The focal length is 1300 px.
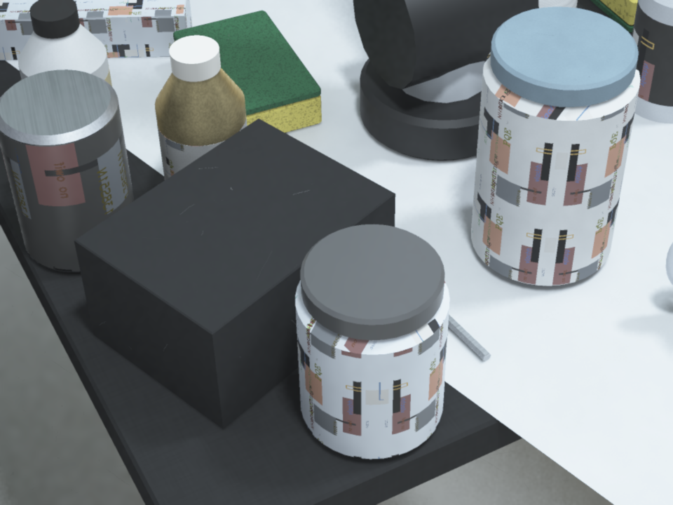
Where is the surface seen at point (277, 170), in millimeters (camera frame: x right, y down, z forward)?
(-35, -49, 774)

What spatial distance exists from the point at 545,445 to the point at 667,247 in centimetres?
18.7

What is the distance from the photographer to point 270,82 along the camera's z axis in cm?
92.1

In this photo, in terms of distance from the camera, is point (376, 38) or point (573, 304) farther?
point (376, 38)

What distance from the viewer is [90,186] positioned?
0.780 metres

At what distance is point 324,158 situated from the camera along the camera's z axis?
0.781m

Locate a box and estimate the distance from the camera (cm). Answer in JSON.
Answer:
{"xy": [221, 265], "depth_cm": 71.4}

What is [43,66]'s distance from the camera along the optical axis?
0.833m

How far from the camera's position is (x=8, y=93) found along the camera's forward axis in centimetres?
78.2

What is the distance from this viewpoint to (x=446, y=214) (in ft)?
2.825

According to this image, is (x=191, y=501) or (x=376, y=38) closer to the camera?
(x=191, y=501)

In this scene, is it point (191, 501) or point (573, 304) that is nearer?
point (191, 501)

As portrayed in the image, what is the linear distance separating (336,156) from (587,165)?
0.728 feet

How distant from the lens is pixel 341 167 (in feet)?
2.542

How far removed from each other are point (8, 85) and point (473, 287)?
40.0cm

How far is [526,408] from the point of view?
0.738 m

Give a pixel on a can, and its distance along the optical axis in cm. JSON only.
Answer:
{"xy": [63, 160], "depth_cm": 76.0}

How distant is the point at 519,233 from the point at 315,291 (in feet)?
0.579

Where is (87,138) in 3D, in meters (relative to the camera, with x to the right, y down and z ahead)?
(-0.145, -0.067, 0.758)
